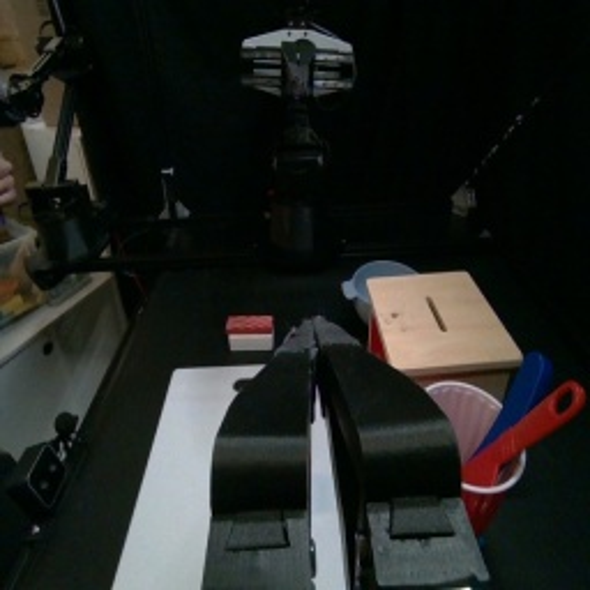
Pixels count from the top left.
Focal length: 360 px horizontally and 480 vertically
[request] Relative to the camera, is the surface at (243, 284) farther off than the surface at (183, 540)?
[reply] Yes.
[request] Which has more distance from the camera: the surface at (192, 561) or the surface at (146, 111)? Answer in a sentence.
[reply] The surface at (146, 111) is further.
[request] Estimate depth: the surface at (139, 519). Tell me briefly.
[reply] Around 38.9 centimeters.
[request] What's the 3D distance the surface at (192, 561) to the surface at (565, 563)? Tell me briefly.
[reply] roughly 37.6 centimeters
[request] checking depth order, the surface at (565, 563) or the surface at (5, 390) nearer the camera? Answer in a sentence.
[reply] The surface at (565, 563) is closer to the camera.
